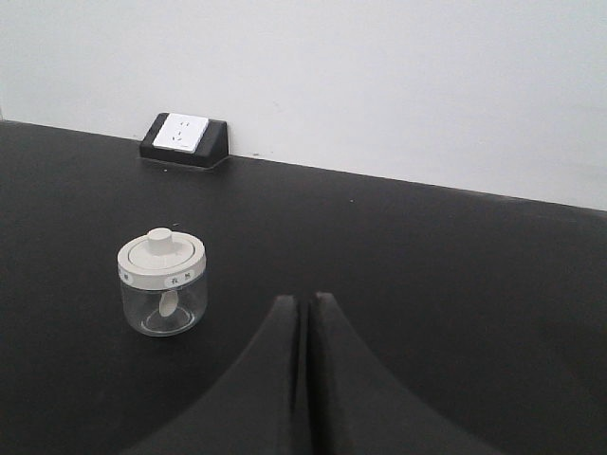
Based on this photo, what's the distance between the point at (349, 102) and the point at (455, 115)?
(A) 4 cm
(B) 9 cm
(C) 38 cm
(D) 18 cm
D
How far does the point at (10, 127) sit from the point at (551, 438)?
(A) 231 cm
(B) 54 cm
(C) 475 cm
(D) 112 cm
D
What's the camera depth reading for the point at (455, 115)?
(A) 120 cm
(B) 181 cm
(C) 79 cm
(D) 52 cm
C
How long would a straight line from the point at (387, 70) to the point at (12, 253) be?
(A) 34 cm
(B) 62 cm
B
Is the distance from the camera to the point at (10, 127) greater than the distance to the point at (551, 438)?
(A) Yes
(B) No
A
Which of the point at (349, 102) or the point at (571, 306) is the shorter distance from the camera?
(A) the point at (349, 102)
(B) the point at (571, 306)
B
